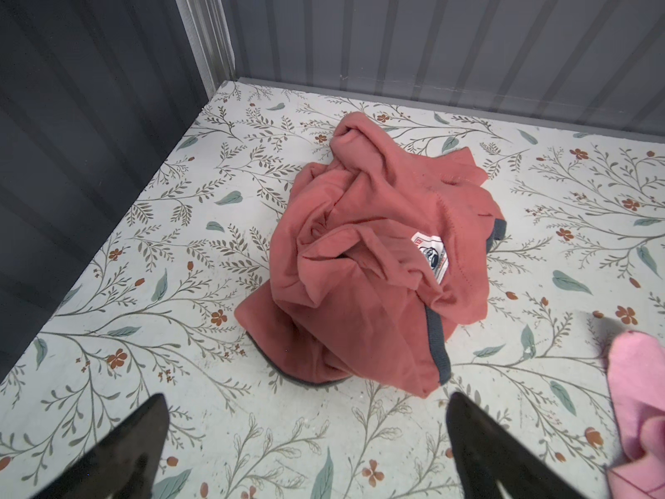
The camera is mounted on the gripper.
Quick one: depth of the point at (171, 18)? I need it in inches. Round it. Spell it out.

fourteen inches

please estimate depth for the point at (220, 293)
I need it in inches. Round it. Spell it out.

ten inches

Estimate the distance between the camera and the point at (358, 289). I need it in inches. Round it. Spell it out.

eight inches

need distance the point at (358, 289) to the point at (54, 349)
I need it in inches. Round it. Spell it out.

eleven inches

